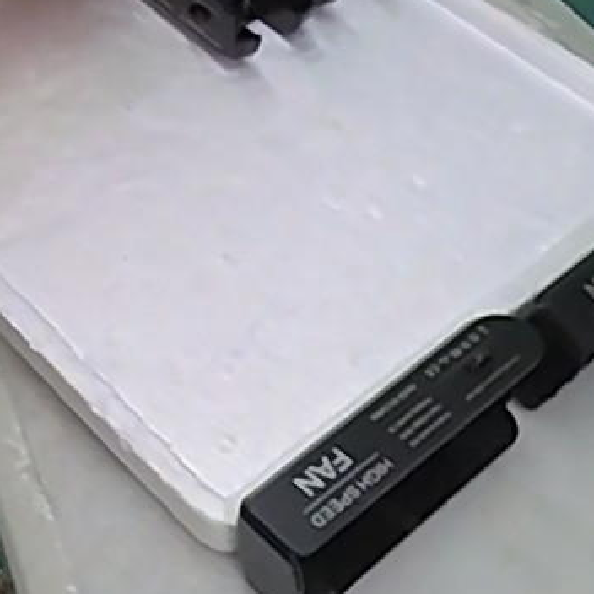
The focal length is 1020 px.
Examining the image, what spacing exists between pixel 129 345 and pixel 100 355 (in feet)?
0.034

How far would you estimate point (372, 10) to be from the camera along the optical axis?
44.9 centimetres

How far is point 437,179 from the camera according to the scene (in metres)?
0.394

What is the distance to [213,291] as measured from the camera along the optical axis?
0.352 m

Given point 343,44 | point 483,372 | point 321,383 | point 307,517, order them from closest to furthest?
point 307,517, point 483,372, point 321,383, point 343,44

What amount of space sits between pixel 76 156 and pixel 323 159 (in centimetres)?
9.3

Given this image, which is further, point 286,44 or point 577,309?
point 286,44

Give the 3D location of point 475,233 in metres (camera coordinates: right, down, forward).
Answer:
(0.063, -0.022, 0.375)

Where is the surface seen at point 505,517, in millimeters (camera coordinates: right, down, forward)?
(64, 68, 316)

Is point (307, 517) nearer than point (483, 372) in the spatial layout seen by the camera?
Yes

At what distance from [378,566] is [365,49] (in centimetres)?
22.7

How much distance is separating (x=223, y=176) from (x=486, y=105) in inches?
4.47

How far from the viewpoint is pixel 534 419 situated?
341 millimetres

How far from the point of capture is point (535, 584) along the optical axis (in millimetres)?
301

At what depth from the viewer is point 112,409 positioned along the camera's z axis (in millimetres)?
309

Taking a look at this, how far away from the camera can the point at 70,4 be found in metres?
0.445

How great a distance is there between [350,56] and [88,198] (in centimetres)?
13.1

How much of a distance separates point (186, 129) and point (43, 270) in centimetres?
8.7

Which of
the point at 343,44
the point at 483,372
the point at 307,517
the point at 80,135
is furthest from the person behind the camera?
the point at 343,44

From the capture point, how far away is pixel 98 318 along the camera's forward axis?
1.120 ft

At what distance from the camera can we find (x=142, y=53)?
1.408 feet

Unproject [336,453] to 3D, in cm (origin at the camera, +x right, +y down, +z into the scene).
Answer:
(1.1, 4.3, 27.7)

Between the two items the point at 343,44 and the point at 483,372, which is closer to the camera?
the point at 483,372
